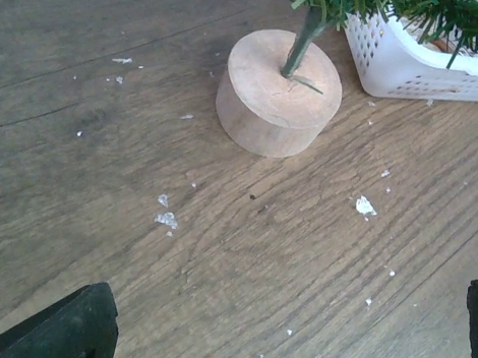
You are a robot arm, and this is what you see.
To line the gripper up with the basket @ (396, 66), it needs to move ninety millimetres to the right.
